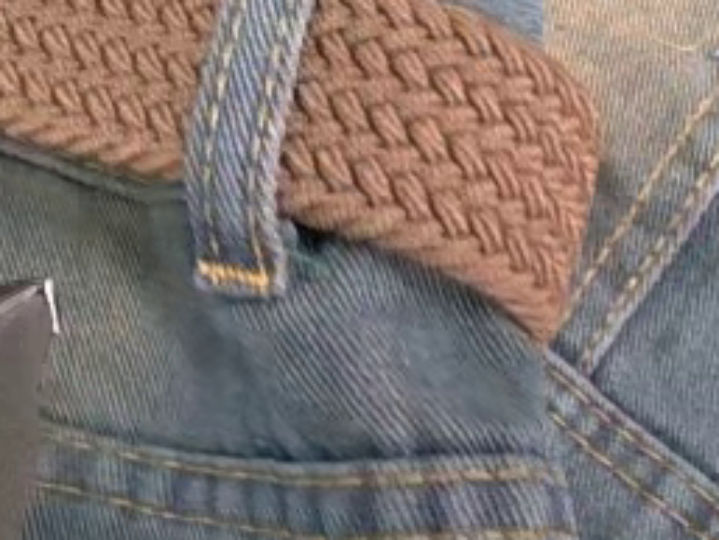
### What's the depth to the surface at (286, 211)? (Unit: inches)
4.5 in

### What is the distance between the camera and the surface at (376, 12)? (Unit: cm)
12.4 cm

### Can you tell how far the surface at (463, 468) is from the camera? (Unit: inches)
4.5 in

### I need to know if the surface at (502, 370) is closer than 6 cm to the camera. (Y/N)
N

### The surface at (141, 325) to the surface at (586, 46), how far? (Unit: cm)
6.9 cm

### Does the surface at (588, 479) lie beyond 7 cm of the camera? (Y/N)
Y

